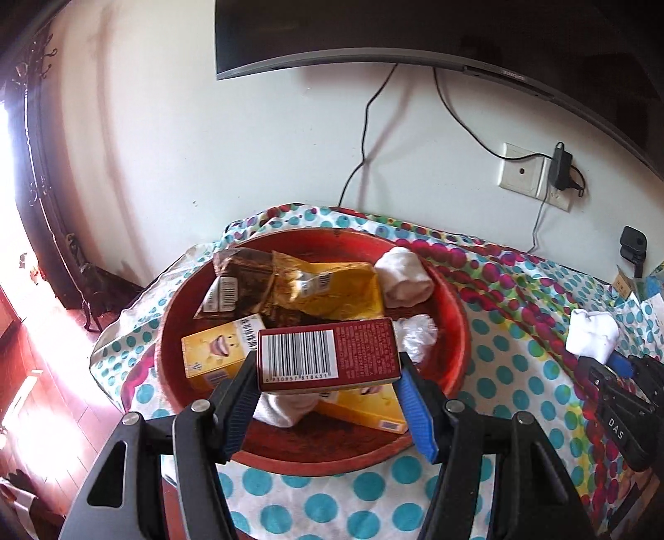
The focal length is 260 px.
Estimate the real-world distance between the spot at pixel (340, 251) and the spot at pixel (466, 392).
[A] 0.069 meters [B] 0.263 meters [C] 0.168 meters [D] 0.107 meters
[B]
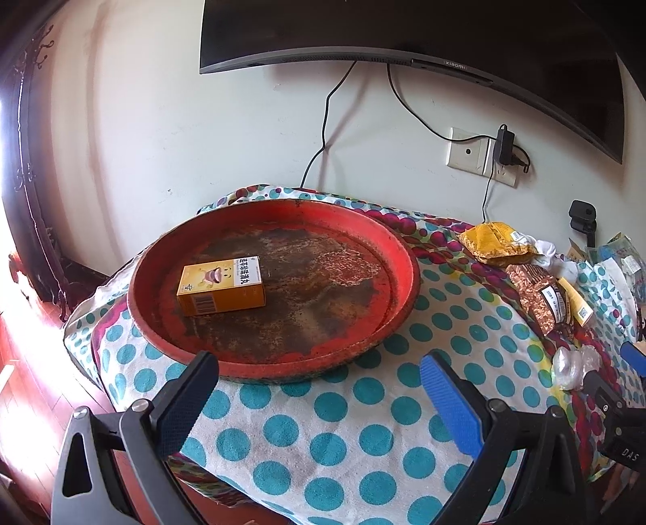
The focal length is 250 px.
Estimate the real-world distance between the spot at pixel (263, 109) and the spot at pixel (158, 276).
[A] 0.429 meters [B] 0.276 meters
[A]
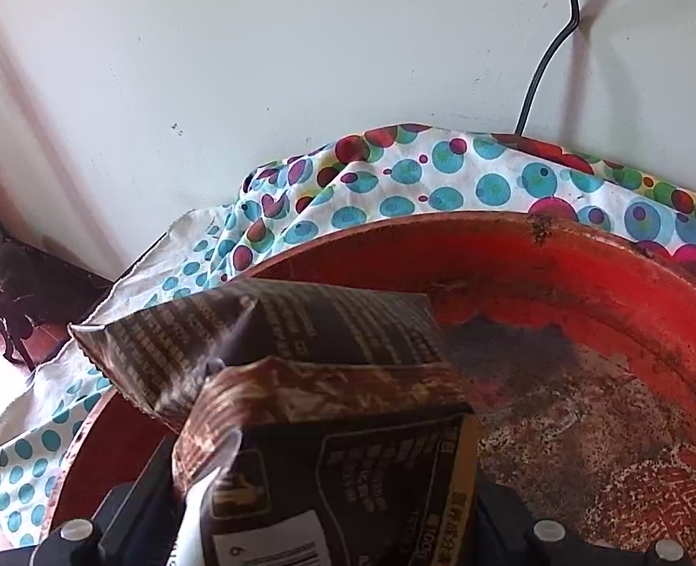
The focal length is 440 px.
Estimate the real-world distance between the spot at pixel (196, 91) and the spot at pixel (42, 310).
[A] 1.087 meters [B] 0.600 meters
[A]
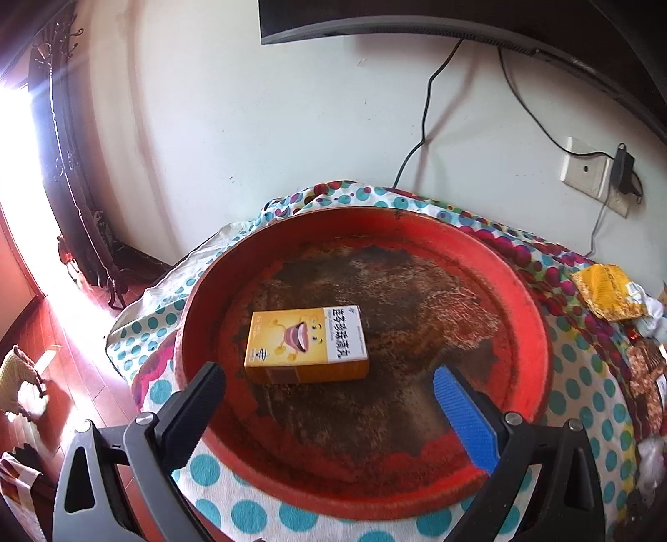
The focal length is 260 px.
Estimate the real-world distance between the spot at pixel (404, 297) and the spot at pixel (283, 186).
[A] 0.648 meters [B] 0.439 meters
[B]
